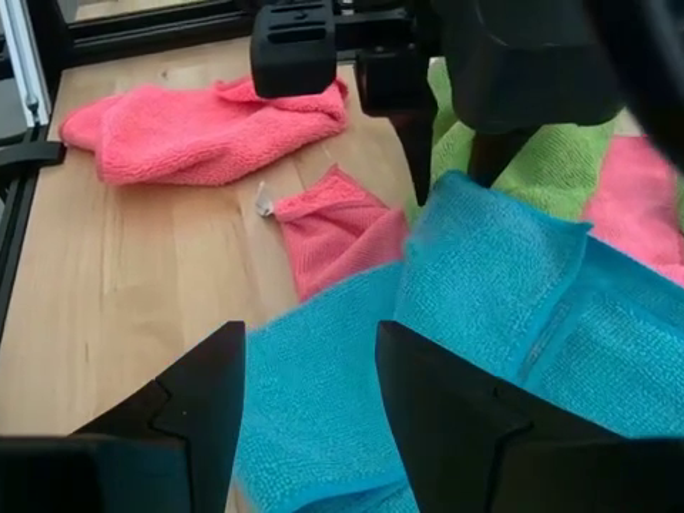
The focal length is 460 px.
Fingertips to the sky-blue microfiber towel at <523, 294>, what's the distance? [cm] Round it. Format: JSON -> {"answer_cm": 14}
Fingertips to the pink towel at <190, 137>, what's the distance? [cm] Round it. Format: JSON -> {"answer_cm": 26}
